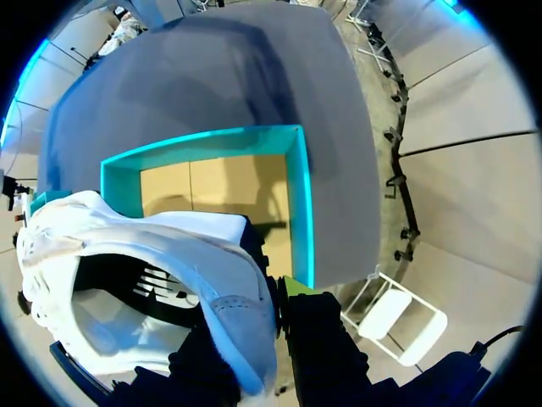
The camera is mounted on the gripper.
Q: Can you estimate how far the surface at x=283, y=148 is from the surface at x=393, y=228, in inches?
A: It's about 54.5 in.
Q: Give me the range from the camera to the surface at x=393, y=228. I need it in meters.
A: 1.234 m from the camera.
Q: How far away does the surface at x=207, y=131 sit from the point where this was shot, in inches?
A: Looks like 14.3 in.
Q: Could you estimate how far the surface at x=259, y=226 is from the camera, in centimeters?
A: Around 38.0 cm.
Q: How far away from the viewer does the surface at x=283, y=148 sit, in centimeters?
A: Somewhere near 33.3 cm.
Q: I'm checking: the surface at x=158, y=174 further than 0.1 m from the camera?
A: Yes.
